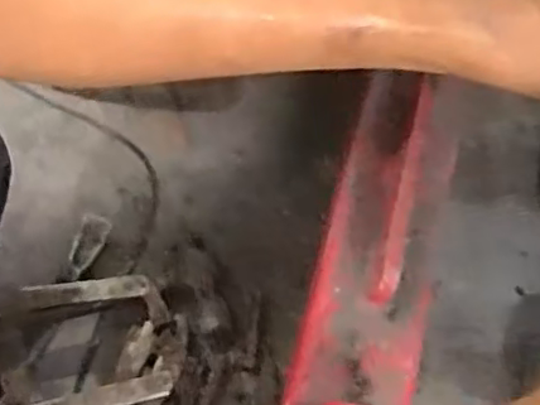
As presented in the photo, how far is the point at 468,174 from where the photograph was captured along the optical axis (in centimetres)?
91.2

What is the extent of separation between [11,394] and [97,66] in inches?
20.94

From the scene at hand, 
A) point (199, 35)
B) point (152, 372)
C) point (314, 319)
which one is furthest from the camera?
point (152, 372)

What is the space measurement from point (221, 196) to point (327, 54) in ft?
1.929

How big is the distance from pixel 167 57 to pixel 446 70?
116 millimetres

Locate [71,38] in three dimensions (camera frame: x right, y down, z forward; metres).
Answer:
(-0.080, -0.067, 0.296)

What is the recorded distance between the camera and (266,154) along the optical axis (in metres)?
0.918

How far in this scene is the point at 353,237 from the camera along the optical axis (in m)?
0.684

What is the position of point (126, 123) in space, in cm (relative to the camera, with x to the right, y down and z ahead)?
(-17.7, -9.8, 90.7)

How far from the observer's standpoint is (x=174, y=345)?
75.3cm

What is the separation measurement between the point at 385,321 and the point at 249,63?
0.374m

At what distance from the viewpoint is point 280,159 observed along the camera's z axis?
36.11 inches

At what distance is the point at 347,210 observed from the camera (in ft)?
2.281

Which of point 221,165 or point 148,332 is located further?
point 221,165

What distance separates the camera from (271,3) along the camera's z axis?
11.98 inches

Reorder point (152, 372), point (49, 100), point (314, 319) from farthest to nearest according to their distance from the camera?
point (49, 100)
point (152, 372)
point (314, 319)

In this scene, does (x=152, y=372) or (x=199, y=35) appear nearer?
(x=199, y=35)

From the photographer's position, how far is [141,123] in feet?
2.993

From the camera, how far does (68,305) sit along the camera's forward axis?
771mm

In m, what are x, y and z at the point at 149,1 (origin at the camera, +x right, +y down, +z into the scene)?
(-0.048, -0.080, 0.295)

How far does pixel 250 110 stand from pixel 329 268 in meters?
0.316

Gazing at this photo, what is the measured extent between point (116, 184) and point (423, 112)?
389mm

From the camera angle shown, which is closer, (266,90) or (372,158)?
(372,158)
